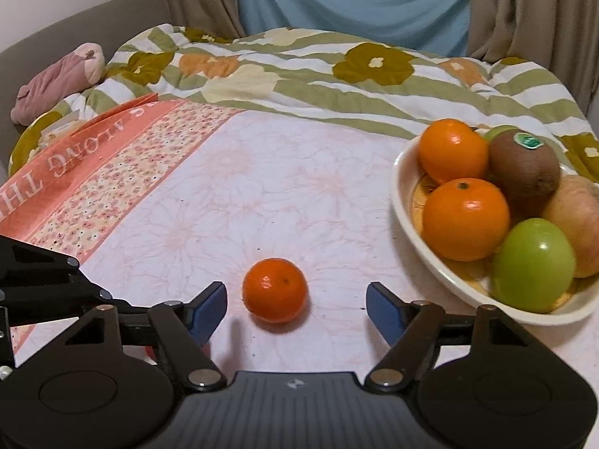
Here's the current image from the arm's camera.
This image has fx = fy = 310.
| the striped floral duvet located at (310, 75) camera depth | 867 mm |
| the pink pillow located at (57, 79) camera depth | 767 mm |
| the mandarin located at (275, 290) width (real) | 37 mm |
| the mandarin located at (275, 290) range from camera | 161 mm |
| the striped floral duvet located at (310, 75) to the pink pillow located at (57, 79) dist | 881 mm |
